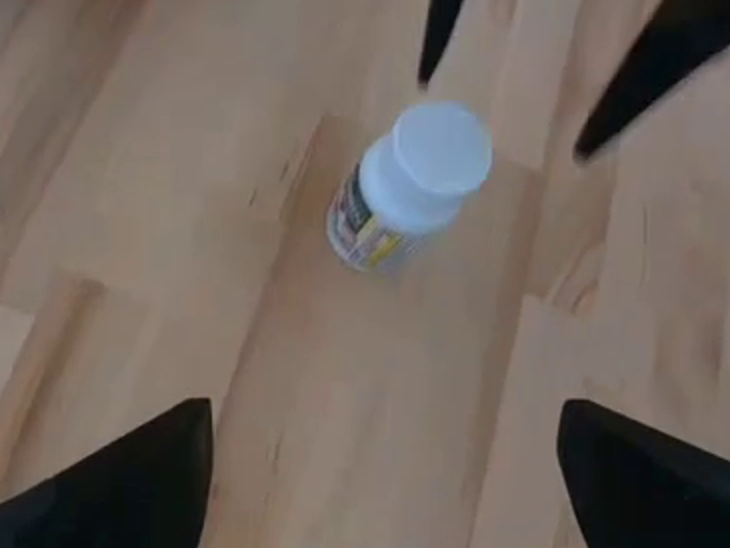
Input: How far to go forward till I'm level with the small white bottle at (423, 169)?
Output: 0.165 meters.
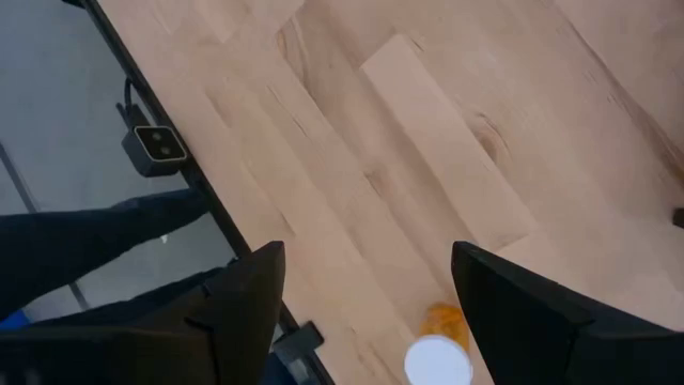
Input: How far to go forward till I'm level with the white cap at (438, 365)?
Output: 0.086 meters.
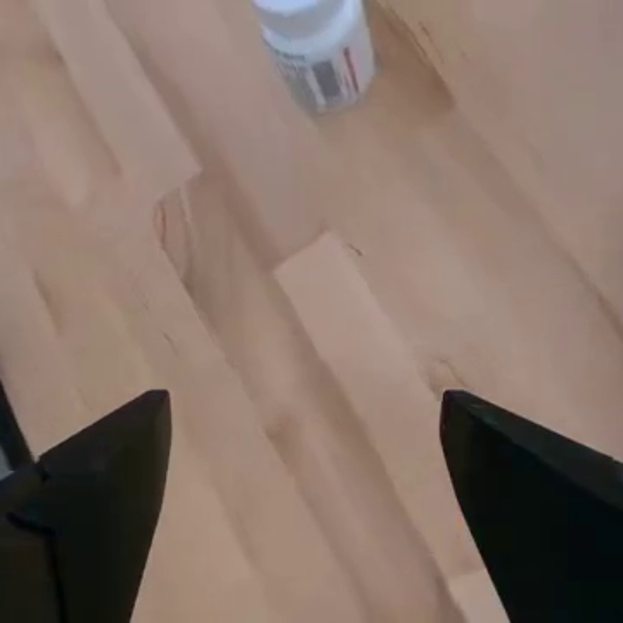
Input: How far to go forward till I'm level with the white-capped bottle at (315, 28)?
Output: 0.184 meters.
